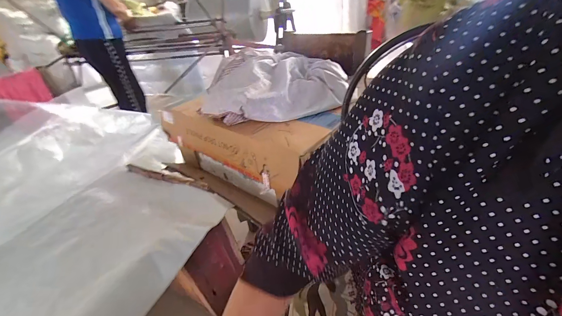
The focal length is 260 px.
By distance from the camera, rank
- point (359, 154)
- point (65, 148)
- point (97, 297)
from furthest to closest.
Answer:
point (65, 148)
point (97, 297)
point (359, 154)

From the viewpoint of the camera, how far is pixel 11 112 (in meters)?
1.027

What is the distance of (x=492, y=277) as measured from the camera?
0.156m

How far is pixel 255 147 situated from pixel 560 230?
59.4 cm

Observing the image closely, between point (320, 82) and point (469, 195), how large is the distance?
68.4 cm

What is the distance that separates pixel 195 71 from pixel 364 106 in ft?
6.536

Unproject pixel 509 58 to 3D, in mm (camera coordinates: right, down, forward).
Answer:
(123, -53, 140)

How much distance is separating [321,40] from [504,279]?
989 mm

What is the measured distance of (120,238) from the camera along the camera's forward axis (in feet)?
2.144

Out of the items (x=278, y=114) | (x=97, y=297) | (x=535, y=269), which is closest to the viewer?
(x=535, y=269)

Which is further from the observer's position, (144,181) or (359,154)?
(144,181)

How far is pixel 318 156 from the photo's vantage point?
282 millimetres

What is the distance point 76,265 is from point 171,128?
51.7 centimetres

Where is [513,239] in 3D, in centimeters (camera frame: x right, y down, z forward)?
(13.0, 4.6, 14.6)

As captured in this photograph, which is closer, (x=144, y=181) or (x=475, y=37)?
(x=475, y=37)

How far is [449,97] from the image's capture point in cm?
15.2

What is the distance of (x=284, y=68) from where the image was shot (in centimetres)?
83.9

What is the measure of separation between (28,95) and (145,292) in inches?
44.15

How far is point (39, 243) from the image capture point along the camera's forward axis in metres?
0.679

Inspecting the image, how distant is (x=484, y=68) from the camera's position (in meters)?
0.144

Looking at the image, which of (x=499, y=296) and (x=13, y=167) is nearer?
(x=499, y=296)

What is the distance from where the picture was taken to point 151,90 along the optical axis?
247.3cm

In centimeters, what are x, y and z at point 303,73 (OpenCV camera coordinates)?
(7.3, -27.5, 84.0)
